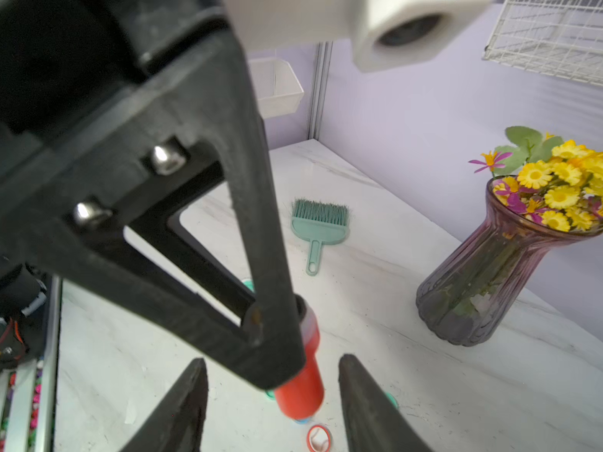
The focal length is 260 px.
gap fingertips the cap at 319,438 = 273 mm.
